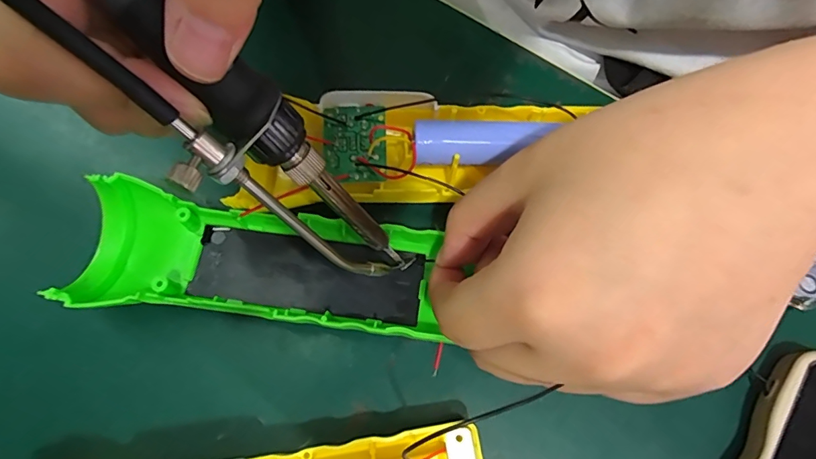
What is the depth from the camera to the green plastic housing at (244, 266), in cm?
18.7
